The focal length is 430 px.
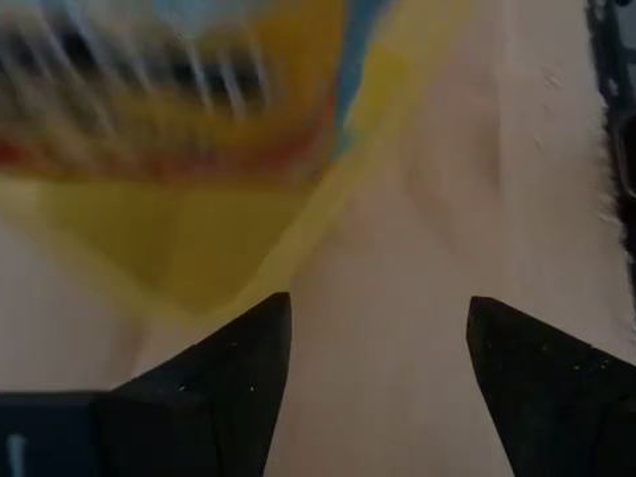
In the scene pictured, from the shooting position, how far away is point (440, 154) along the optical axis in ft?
0.651

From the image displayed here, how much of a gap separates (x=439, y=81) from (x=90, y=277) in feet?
0.602

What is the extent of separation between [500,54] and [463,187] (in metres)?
0.090

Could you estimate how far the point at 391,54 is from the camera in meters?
0.222

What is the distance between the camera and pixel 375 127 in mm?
203

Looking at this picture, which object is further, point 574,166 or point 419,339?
point 574,166

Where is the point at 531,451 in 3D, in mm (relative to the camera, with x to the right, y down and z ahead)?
(39, 39, 75)

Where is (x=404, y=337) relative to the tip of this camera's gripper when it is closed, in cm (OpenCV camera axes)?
(1.6, 1.8, 5.5)

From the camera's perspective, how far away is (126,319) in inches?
6.47

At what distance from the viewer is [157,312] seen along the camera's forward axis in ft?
0.544

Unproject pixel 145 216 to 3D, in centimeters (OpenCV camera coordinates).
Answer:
(-7.1, -0.9, 18.1)

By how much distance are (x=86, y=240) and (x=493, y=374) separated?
0.159 m

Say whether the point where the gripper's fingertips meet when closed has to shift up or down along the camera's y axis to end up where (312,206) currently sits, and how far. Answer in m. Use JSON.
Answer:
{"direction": "up", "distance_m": 0.034}

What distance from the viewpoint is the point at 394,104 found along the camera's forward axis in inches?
8.22

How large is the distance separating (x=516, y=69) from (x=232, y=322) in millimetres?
211

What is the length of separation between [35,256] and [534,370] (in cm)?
18.0

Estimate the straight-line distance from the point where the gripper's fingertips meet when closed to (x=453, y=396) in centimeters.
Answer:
6.9

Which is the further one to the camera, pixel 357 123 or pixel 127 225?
pixel 357 123

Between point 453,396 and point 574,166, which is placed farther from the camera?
point 574,166

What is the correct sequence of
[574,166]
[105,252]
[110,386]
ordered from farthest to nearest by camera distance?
1. [574,166]
2. [105,252]
3. [110,386]

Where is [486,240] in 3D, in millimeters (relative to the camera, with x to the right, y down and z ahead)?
(73, 1, 181)

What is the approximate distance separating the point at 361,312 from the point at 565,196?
112 mm

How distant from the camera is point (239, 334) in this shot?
8.2cm

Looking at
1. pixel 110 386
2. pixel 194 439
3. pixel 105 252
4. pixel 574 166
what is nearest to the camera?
pixel 194 439

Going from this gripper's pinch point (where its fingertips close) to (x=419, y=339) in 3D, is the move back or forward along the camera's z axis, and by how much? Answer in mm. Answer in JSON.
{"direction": "forward", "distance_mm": 55}

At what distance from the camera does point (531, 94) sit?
8.49 inches

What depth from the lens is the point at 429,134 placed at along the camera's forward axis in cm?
20.3
